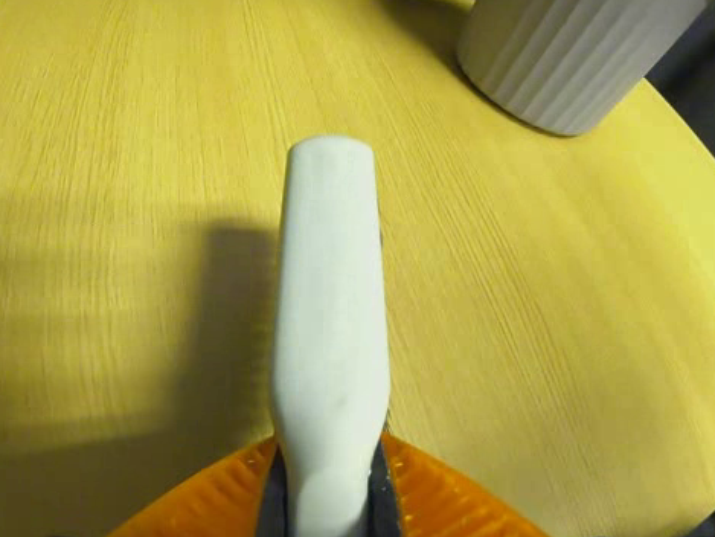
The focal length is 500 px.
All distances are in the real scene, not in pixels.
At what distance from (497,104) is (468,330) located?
0.832ft

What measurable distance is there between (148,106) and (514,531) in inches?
12.14

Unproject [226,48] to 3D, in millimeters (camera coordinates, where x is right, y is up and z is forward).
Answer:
(-99, 189, 326)

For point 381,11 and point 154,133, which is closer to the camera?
point 154,133

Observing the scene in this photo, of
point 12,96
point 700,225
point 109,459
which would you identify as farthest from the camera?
point 700,225

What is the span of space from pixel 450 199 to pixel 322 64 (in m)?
0.161

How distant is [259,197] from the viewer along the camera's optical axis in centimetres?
26.5

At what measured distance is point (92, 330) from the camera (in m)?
0.197

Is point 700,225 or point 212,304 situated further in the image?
point 700,225

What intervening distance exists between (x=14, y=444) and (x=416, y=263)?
23.3 centimetres

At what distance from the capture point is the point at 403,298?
0.861 ft

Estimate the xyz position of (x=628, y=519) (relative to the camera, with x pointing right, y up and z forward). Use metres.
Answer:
(0.167, -0.178, 0.228)

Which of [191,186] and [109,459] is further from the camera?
[191,186]

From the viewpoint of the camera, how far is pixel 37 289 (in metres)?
0.195

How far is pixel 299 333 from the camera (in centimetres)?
13.2

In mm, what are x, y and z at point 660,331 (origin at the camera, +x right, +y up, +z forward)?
(231, -60, 319)

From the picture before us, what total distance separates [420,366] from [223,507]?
0.500ft

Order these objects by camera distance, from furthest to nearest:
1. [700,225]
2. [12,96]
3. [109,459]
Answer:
[700,225] > [12,96] > [109,459]

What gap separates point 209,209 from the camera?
0.250 meters

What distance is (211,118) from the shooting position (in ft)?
0.930

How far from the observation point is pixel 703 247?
40.8 centimetres

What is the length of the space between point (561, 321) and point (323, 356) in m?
0.213

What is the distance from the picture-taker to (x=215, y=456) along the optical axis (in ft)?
0.618
